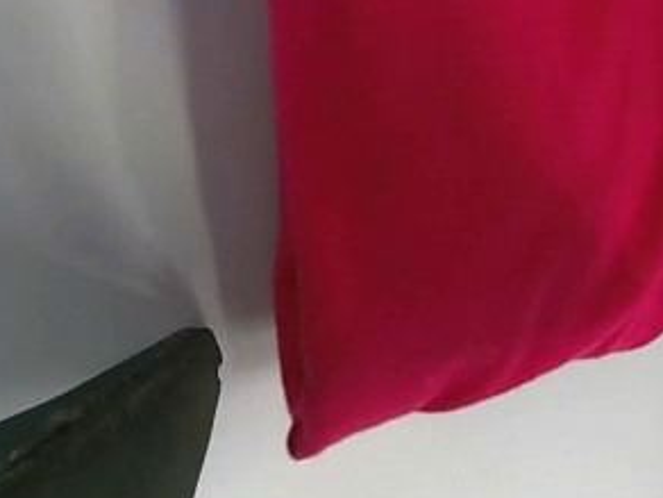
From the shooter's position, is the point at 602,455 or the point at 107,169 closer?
the point at 107,169

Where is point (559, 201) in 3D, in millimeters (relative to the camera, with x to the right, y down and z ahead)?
(40, -8, 149)

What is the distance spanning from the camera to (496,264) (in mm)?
146

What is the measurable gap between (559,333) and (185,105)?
0.250ft

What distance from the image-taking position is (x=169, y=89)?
0.437ft

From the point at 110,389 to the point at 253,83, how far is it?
0.052 meters

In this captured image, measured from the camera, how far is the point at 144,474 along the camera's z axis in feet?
0.402

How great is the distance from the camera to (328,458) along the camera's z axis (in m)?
0.178

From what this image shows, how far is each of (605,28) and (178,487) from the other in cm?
10.5

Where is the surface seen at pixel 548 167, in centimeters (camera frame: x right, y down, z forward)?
(3.7, -1.4, 14.6)

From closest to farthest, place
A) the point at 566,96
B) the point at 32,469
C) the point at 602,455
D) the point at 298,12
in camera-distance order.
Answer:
the point at 32,469 → the point at 298,12 → the point at 566,96 → the point at 602,455

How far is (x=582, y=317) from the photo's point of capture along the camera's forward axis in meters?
0.158

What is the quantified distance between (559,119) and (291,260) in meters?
0.052

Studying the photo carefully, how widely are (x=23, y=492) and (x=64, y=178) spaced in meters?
0.052

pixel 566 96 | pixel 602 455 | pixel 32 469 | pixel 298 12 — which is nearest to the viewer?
pixel 32 469

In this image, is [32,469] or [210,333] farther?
[210,333]

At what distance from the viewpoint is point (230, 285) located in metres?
0.151

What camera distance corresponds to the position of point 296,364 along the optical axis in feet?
0.455

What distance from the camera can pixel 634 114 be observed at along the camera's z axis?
159 millimetres

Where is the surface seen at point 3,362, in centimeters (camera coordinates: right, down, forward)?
(-4.7, 1.6, 13.5)

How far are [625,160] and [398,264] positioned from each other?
0.052m

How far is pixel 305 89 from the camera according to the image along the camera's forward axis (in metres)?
0.126
